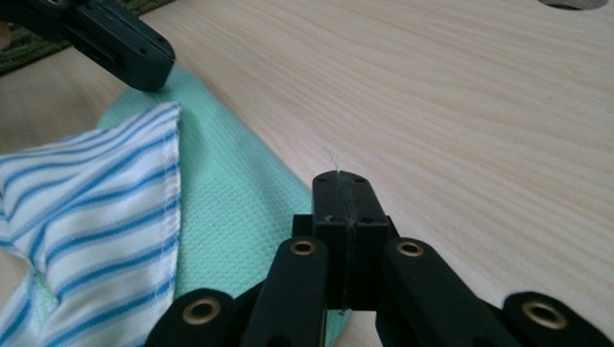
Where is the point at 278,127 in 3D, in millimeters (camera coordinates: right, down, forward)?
(-16, -28, 193)

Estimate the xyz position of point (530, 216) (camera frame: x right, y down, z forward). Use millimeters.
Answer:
(101, 19, 140)

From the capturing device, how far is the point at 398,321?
65 millimetres

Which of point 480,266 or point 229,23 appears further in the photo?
point 229,23

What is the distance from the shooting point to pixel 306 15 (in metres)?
0.271

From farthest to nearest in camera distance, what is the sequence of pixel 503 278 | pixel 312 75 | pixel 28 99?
pixel 28 99, pixel 312 75, pixel 503 278

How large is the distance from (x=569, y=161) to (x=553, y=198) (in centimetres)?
2.7

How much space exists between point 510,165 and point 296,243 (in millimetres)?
137

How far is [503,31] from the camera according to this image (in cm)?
22.5

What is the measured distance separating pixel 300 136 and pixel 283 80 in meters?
0.057

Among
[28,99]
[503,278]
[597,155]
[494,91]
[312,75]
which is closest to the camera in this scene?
[503,278]

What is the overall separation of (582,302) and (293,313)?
127mm

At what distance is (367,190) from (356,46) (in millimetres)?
175

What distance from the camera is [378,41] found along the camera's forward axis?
0.236m

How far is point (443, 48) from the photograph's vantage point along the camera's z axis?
22.1 centimetres

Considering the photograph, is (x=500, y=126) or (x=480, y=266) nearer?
(x=480, y=266)

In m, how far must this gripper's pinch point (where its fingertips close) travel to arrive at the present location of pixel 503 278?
0.080

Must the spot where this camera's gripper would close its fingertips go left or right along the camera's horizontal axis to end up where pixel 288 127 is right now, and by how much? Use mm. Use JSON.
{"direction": "left", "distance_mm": 19}

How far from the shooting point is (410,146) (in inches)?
6.77

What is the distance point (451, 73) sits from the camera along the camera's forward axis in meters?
0.204

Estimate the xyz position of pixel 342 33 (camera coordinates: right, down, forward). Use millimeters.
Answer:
(29, -111, 247)

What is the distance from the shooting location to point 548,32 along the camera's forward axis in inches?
8.55

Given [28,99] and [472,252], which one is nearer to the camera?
[472,252]

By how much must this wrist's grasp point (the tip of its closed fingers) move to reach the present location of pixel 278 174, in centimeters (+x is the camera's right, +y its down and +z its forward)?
(-2.3, -0.8, 5.4)

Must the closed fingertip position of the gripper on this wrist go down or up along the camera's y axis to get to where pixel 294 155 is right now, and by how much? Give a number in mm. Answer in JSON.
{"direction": "up", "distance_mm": 19}

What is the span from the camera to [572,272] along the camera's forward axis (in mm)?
124

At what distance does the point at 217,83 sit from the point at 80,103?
10.7 centimetres
